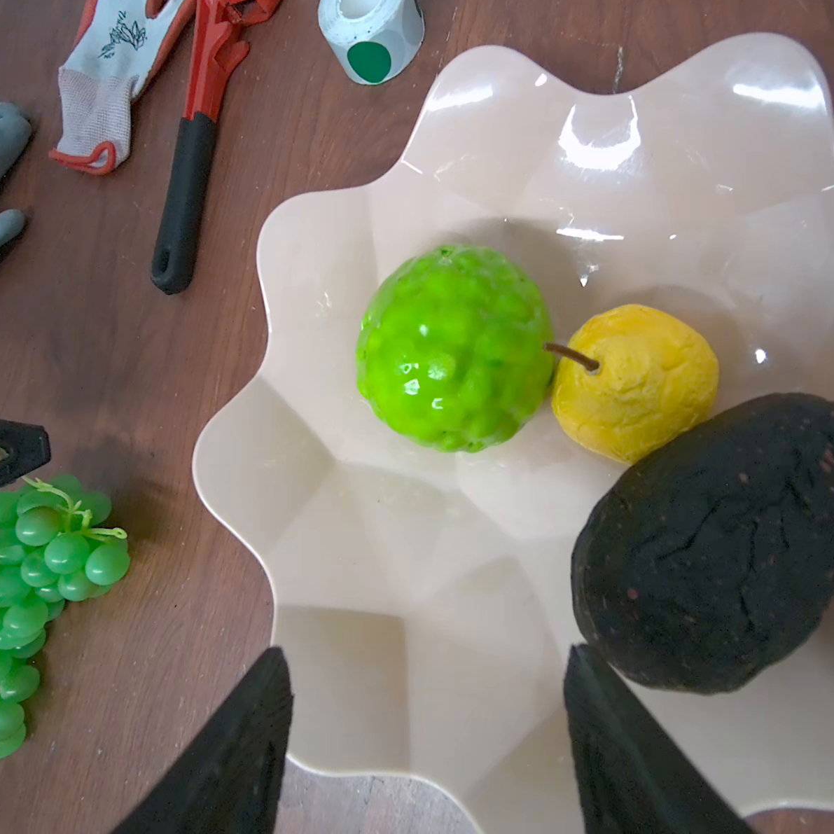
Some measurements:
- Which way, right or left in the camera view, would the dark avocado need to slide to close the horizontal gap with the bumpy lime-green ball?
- Left
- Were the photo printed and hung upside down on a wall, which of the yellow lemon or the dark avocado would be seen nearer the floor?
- The yellow lemon
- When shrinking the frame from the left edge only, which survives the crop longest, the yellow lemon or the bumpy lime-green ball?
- The yellow lemon
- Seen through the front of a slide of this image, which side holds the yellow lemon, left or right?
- Right
